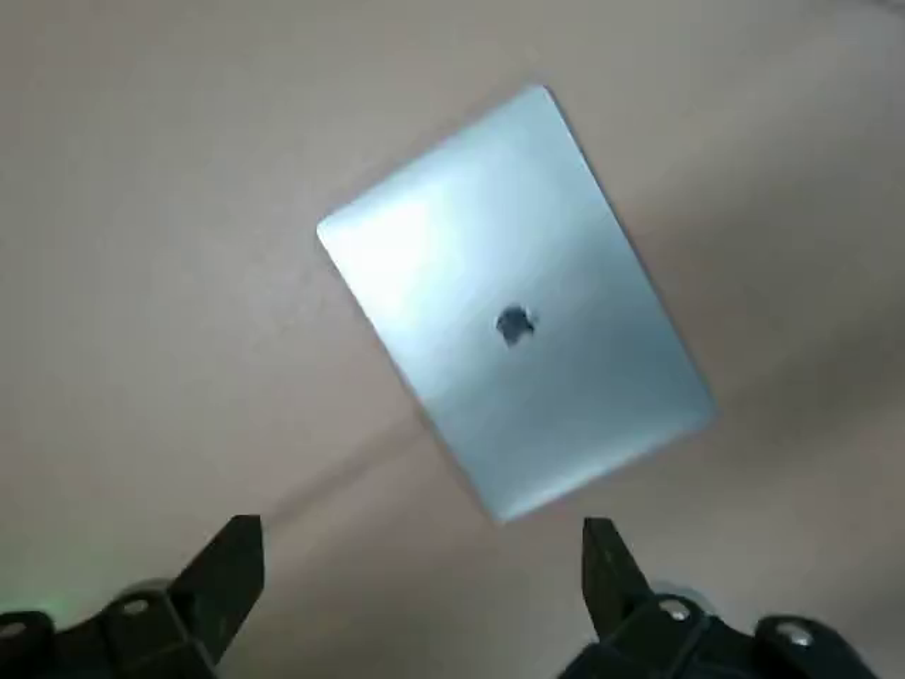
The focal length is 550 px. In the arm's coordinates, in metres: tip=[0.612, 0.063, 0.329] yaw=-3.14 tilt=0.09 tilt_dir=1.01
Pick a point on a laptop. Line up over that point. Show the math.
Laptop: at (518, 306)
Where the gripper would land: (470, 329)
Offset right in the image ≈ 0.040 m
Offset up in the image ≈ 0.021 m
Image right, in the arm's axes = (cos(yaw), sin(yaw)) = (cos(-3.14), sin(-3.14)) = (-1.000, -0.002)
Image up, in the arm's axes = (-sin(yaw), cos(yaw)) = (0.002, -1.000)
Move = offset right × image right + offset up × image up = 0.040 × (-1.000, -0.002) + 0.021 × (0.002, -1.000) = (-0.040, -0.021) m
New position = tip + move = (0.612, 0.063) + (-0.040, -0.021) = (0.572, 0.042) m
Distance to move = √((-0.040)² + (-0.021)²) = 0.045 m
Already lined up (within 0.02 m)? 0.045 ≥ 0.02, so no
